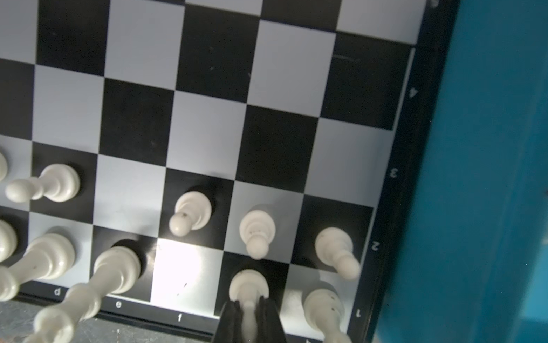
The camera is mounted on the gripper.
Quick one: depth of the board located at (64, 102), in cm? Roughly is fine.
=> 10
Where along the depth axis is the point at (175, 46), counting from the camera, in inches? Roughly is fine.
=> 4
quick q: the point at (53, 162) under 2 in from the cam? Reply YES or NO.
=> NO
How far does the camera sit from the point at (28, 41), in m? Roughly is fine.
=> 0.09
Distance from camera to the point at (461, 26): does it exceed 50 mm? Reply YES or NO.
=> YES
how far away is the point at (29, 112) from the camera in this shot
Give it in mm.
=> 95
